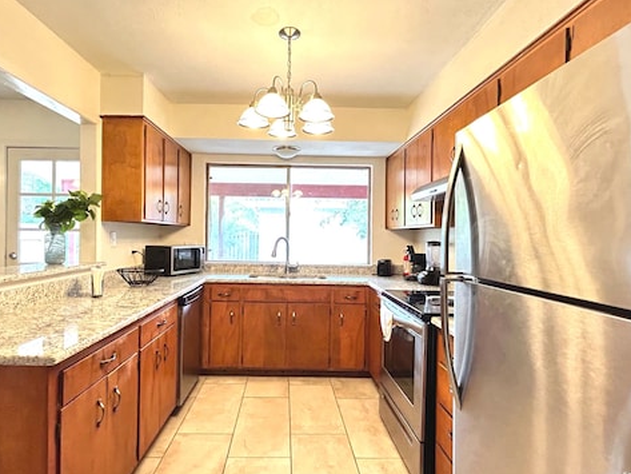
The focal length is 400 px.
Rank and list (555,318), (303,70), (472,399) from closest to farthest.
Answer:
(555,318) < (472,399) < (303,70)

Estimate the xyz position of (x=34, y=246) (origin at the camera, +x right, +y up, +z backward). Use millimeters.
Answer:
(-2635, -87, -3560)

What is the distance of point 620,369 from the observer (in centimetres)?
72

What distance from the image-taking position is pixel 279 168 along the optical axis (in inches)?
172

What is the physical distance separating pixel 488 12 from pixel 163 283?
9.13 ft

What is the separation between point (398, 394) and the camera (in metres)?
2.38

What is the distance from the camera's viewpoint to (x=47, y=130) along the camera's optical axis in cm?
356

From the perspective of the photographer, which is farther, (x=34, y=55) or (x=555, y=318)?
(x=34, y=55)

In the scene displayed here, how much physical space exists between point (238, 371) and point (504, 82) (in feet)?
9.88

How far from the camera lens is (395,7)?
2085mm

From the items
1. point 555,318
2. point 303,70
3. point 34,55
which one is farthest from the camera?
point 303,70

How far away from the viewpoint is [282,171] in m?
4.38

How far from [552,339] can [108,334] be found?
155cm

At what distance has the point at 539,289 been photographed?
92 cm

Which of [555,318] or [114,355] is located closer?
[555,318]

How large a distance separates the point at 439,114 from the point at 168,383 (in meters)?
2.58

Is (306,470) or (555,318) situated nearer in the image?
(555,318)

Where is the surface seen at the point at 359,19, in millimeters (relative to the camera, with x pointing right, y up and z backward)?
(234, 1186, -2188)

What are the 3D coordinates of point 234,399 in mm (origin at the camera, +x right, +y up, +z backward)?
(-640, -1267, -3058)

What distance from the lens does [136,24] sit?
7.24ft

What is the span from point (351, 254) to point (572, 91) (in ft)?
11.9

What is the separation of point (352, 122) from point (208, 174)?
1.68 meters

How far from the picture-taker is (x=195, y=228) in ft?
14.0
